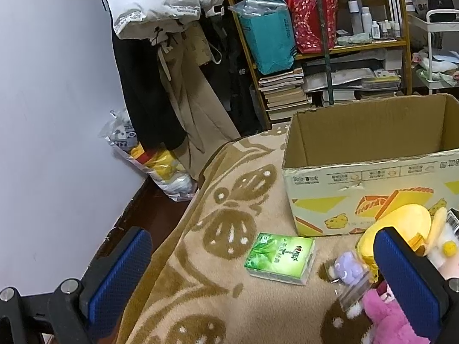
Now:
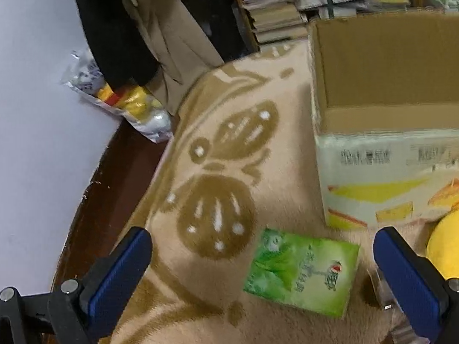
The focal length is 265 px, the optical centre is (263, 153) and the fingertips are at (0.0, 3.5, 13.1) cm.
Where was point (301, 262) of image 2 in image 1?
[278, 247]
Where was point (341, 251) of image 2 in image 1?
[302, 241]
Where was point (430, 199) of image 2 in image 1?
[356, 211]
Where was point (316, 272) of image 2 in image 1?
[287, 252]
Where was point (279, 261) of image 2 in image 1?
[266, 248]
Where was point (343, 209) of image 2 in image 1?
[304, 217]
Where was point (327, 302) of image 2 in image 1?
[293, 268]
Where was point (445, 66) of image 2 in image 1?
[385, 134]
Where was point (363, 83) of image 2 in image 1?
[329, 149]
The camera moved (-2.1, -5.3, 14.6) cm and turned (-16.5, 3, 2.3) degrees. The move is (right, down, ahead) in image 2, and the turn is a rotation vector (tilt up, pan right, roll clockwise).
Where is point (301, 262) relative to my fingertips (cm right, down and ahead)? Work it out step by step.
In image 1: (278, 247)
Lens distortion: small
Corrected for the turn = (278, 247) rotated by (16.5, -3, -2.3) degrees = (266, 167)
Disparity in y = 167 - 262 = -95 px
Pixels from centre = 167 - 153 = 14 px
Depth = (focal length * move down - pixels from centre * move ahead) / disparity = (265 * (-5.3) - 14 * 14.6) / (-95) = (-1404.5 - 204.4) / (-95) = -1608.9 / (-95) = 16.9 cm
Right of the camera ≈ 2.6 cm
Down from the camera ≈ 7.4 cm
From the fingertips = (right, down, depth) - fingertips = (2.6, 7.4, 16.9) - (0.0, 3.5, 13.1) = (2.6, 3.9, 3.8) cm
If I closed now, would that point be between the fingertips? no
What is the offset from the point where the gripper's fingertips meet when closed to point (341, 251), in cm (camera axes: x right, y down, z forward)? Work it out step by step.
In image 1: (302, 241)
Lens distortion: noticeable, but triangulation still works here
Corrected for the turn = (302, 241) rotated by (16.5, -3, -2.3) degrees = (288, 160)
Disparity in y = 160 - 251 = -91 px
Pixels from centre = 160 - 153 = 7 px
Depth = (focal length * move down - pixels from centre * move ahead) / disparity = (265 * (-5.3) - 7 * 14.6) / (-91) = (-1404.5 - 102.2) / (-91) = -1506.7 / (-91) = 16.6 cm
Right of the camera ≈ 5.3 cm
Down from the camera ≈ 6.6 cm
From the fingertips = (right, down, depth) - fingertips = (5.3, 6.6, 16.6) - (0.0, 3.5, 13.1) = (5.3, 3.1, 3.5) cm
If I closed now, would that point be between the fingertips? no
